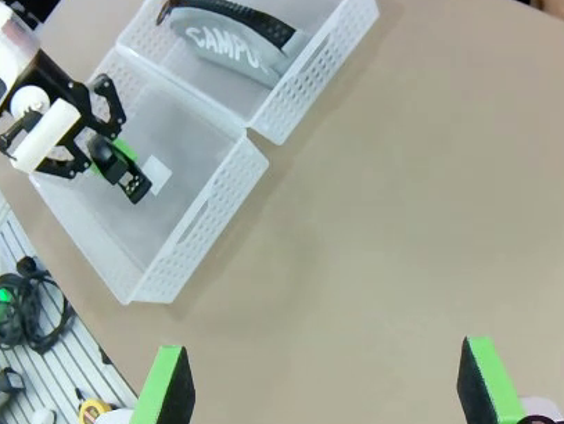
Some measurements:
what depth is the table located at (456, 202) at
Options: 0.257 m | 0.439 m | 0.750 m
0.439 m
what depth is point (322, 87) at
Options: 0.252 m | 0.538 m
0.538 m
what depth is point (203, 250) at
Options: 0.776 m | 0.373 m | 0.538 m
0.538 m
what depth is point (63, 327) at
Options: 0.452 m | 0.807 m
0.807 m
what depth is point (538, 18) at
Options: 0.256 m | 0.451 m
0.451 m
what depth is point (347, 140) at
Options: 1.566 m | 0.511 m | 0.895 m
0.511 m
